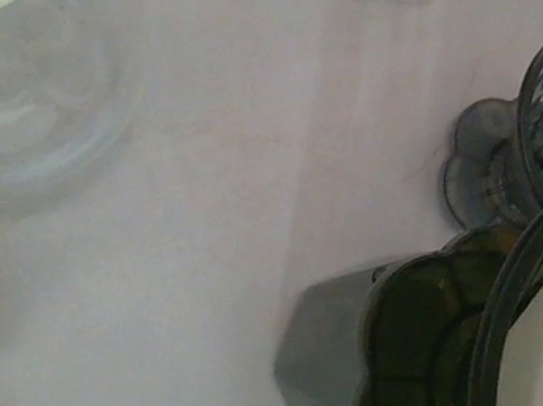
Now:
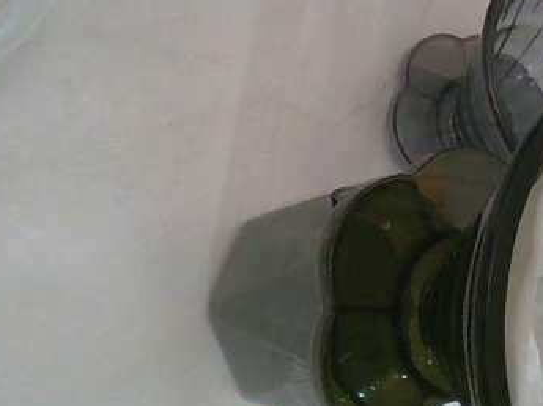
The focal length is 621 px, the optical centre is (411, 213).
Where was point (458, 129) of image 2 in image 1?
[506, 189]
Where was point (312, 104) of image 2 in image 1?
[367, 174]
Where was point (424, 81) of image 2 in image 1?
[473, 144]
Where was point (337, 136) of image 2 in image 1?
[392, 202]
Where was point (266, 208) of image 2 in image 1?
[327, 273]
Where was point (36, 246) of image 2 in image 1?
[126, 317]
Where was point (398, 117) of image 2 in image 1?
[448, 180]
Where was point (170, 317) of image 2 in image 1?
[242, 377]
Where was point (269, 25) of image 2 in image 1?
[326, 105]
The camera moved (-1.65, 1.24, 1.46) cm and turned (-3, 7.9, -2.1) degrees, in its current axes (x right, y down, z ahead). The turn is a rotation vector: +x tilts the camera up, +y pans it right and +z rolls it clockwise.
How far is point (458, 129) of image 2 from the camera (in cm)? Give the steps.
Same point in image 1: (506, 189)
Lens distortion: small
Corrected for the turn = (506, 189) rotated by (3, -7.9, 2.1) degrees = (421, 159)
Shift in x = 421 − 458 = -37 px
Pixels from centre = 421 − 411 = 10 px
Depth = (focal length × move right − pixels from centre × move ahead) ÷ shift = (621 × (-1.65) − 10 × 1.46) ÷ (-37) = (-1024.65 − 14.6) ÷ (-37) = -1039.25 ÷ (-37) = 28.1 cm
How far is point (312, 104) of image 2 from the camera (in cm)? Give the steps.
Same point in image 1: (367, 174)
Lens distortion: small
Corrected for the turn = (367, 174) rotated by (3, -7.9, 2.1) degrees = (281, 137)
Shift in y = 137 − 104 = 33 px
Pixels from centre = 137 − 213 = -76 px
Depth = (focal length × move down − pixels from centre × move ahead) ÷ shift = (621 × 1.24 − (-76) × 1.46) ÷ 33 = (770.04 − (-110.96)) ÷ 33 = 881 ÷ 33 = 26.7 cm
